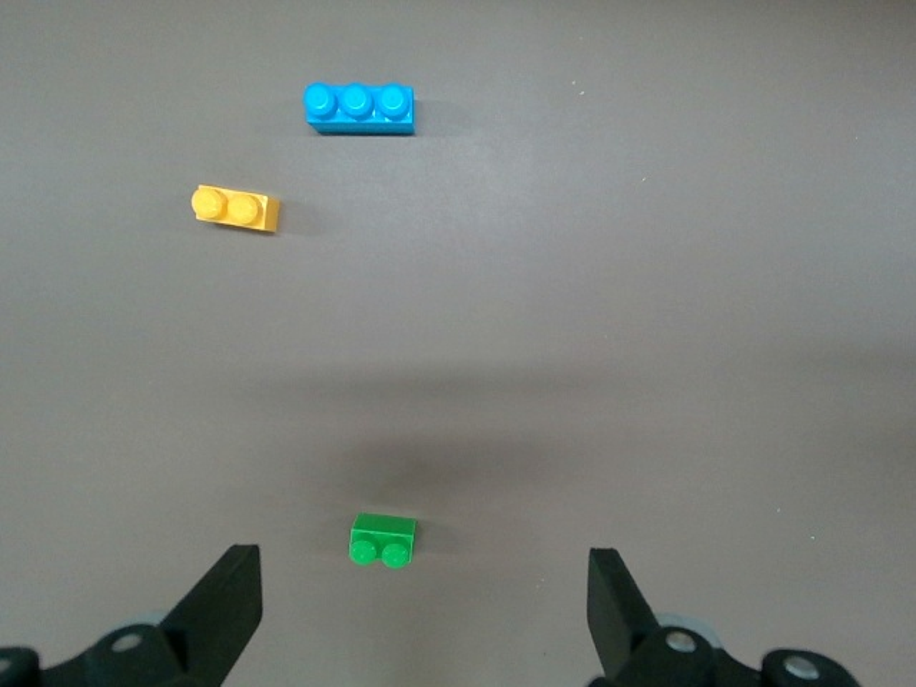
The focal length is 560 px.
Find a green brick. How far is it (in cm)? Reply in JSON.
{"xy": [382, 537], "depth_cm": 55.9}
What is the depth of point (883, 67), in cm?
52.4
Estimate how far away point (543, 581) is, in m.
0.606
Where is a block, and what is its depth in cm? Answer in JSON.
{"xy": [358, 108], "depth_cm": 47.1}
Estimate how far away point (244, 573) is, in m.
0.138
